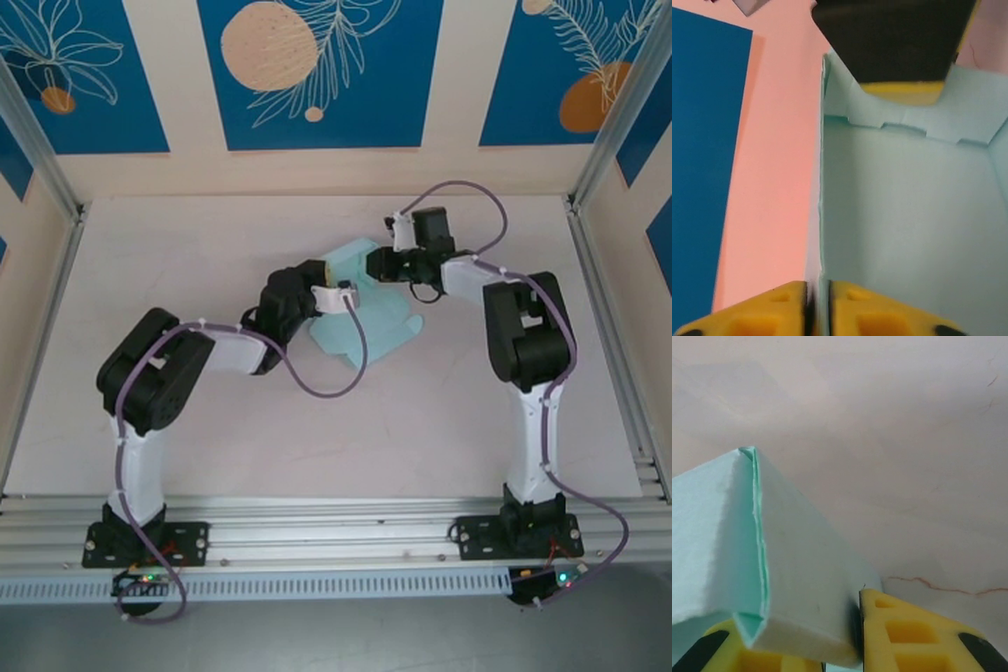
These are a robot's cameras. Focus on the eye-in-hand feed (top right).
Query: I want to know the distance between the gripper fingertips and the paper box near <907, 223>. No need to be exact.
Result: Around 8 cm, I'd say.
